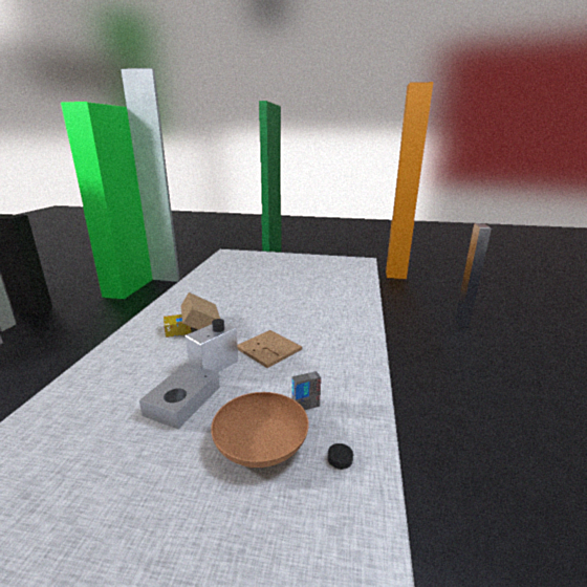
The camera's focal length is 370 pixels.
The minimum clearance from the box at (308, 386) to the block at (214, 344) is 16.5 cm.
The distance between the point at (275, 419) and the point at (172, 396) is 17.3 cm.
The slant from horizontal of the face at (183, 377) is 0°.
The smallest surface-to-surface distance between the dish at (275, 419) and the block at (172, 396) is 5.5 cm.
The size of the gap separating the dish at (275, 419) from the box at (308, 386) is 0.9 cm.
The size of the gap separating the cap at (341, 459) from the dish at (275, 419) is 3.4 cm.
